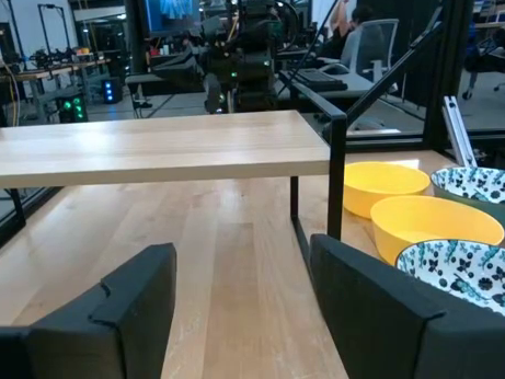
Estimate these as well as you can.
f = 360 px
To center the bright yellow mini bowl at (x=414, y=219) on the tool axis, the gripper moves 24.0cm to the right and 12.8cm down.
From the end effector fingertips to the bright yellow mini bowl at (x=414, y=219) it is 39.9cm.
